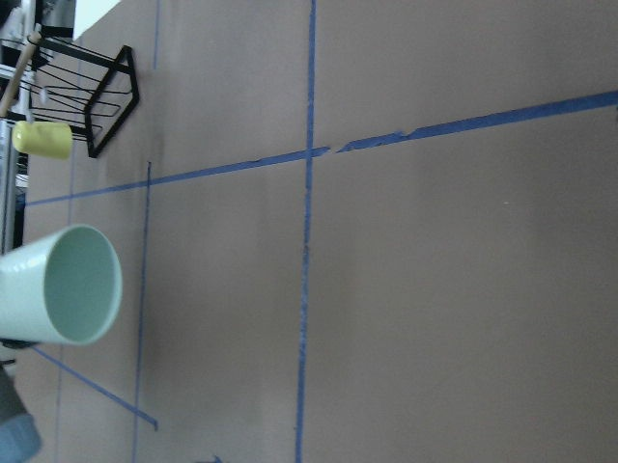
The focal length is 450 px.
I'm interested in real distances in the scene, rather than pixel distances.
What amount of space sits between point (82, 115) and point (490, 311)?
102.6 cm

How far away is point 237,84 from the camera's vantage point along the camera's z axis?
626 mm

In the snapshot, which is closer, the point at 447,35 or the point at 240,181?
the point at 447,35

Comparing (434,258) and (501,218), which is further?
(434,258)

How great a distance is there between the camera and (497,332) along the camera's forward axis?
356mm

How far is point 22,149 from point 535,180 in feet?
2.85

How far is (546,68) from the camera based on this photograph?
343mm

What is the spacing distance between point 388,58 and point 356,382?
1.077 ft

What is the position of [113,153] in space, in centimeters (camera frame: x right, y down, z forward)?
(-40.4, -15.7, 91.6)

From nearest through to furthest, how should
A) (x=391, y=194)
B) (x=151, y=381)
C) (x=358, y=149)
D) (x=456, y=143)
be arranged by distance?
(x=456, y=143) < (x=391, y=194) < (x=358, y=149) < (x=151, y=381)

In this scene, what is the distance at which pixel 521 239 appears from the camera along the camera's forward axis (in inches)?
13.72

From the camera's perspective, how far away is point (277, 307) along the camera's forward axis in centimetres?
54.0

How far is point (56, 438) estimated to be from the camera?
3.430 feet

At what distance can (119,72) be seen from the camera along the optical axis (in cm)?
91.9

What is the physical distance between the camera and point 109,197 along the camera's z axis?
0.92 meters

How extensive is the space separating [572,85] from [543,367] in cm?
21.1

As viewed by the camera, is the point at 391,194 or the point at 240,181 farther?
the point at 240,181

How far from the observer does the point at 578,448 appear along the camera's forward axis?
1.025 ft

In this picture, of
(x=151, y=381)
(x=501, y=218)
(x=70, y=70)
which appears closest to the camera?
(x=501, y=218)

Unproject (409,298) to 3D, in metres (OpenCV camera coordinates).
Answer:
(0.093, 0.064, 0.415)

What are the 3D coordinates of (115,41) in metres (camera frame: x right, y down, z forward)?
(-0.412, -0.398, 0.942)

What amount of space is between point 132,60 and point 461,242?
2.516 ft

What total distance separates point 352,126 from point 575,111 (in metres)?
0.21
